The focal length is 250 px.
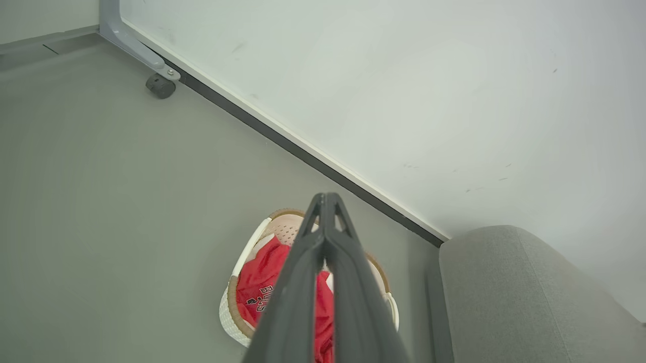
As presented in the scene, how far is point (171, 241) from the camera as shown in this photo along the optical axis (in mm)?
450

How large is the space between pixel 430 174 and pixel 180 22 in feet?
2.558

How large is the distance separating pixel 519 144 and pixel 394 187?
1.135ft

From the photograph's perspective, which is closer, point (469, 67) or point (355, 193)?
point (469, 67)

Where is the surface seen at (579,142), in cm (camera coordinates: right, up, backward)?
(65.4, 12.7, -59.4)

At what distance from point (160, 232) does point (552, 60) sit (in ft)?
2.865

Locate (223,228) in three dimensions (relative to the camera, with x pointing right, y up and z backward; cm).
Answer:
(-21.2, -7.7, -51.9)

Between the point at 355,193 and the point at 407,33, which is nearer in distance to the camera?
the point at 407,33

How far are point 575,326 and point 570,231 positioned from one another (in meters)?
0.488

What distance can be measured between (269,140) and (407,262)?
58.9 centimetres

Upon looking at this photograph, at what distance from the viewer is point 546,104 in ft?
1.817

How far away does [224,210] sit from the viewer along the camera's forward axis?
545mm

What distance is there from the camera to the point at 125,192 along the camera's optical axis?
17.71 inches

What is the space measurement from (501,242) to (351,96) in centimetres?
54.2

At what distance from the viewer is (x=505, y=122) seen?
0.601m

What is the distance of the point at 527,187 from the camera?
2.314 ft

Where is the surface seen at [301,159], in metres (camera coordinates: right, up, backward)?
(-0.069, 0.106, -0.778)

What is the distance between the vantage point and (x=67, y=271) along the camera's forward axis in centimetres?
34.4

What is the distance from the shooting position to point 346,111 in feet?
2.154

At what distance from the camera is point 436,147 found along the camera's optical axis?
679mm
